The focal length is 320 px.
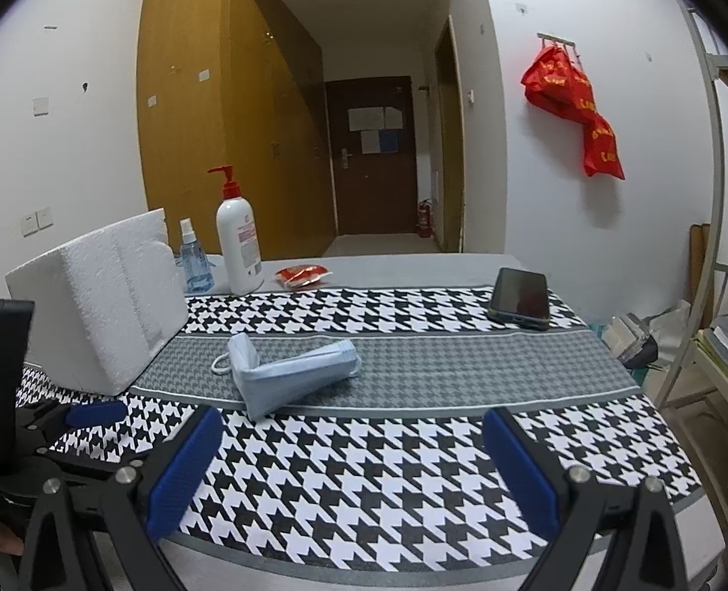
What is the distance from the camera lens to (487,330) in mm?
321

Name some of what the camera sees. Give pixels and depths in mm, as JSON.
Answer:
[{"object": "phone", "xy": [519, 300], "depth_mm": 356}, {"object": "houndstooth tablecloth", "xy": [377, 481], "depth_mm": 167}, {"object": "pump bottle", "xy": [239, 241], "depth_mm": 425}, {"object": "spray bottle", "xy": [192, 262], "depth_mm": 473}, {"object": "red packet", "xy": [301, 274], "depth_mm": 449}]

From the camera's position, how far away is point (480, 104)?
1353 millimetres

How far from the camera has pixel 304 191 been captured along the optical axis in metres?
2.611

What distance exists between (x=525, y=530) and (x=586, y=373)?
177 mm

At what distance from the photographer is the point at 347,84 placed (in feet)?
10.593

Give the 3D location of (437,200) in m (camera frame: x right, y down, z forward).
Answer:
(0.784, -1.019, 3.161)

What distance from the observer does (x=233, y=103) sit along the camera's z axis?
4.296ft

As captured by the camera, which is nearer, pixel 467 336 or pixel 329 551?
pixel 329 551

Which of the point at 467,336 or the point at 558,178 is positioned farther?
the point at 558,178

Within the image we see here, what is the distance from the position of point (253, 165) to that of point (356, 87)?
98.01 inches

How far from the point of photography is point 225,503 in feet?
0.488

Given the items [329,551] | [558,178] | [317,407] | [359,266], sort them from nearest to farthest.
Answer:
[329,551], [317,407], [359,266], [558,178]

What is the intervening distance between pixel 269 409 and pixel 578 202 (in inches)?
58.61

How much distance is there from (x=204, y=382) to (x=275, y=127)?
2.141 meters

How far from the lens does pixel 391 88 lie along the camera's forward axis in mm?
3206

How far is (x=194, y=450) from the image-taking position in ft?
0.260

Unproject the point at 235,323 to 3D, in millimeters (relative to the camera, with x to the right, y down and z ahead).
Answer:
(-164, 34, 374)
